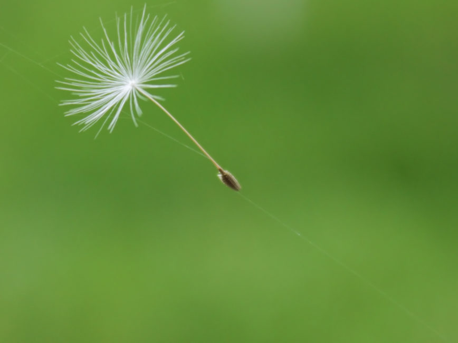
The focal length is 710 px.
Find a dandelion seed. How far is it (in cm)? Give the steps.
Position in the image: (126, 74)
Endpoints: (72, 37), (239, 184)
Size in the image = √((239 - 72)² + (184 - 37)²) = 222 px
Real size ≈ 1.7 cm
Distance from the camera = focal length · real size / size in the image = 710 · 1.7 / 222 = 5.4 cm
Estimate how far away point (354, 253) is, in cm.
7.3
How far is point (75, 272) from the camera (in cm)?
7.0
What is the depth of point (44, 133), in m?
0.073
